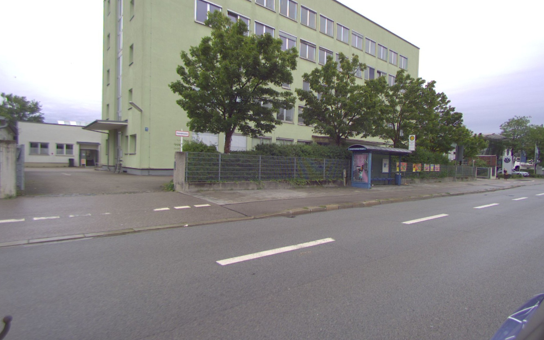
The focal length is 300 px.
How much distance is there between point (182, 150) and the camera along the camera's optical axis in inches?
497

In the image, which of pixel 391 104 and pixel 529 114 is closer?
pixel 391 104

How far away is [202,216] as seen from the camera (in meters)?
8.67

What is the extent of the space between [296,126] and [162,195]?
20647 millimetres

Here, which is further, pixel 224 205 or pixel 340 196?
pixel 340 196

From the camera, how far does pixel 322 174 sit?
18766mm

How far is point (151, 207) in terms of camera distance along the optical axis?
9423 mm

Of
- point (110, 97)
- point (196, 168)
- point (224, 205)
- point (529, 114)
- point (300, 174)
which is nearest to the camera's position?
point (224, 205)

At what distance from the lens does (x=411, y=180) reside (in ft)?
82.8

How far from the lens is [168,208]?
9.56 m

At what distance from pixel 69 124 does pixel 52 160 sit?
4788 millimetres

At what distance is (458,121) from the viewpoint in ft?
101

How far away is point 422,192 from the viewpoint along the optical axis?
57.7ft

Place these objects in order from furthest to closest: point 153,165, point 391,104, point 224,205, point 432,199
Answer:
point 391,104, point 153,165, point 432,199, point 224,205

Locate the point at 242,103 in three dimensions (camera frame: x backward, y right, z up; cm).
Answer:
(-1388, -133, 295)

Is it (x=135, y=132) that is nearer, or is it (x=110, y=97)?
(x=135, y=132)

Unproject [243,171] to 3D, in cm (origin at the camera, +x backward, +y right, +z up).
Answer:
(-1519, -140, -9)

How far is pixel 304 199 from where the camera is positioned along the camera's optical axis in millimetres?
12502

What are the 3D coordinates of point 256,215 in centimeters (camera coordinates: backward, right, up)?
(-934, -48, -136)

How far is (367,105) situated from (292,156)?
295 inches

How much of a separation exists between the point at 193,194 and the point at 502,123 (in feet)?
204

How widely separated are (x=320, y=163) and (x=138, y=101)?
533 inches

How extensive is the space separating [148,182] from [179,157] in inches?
158
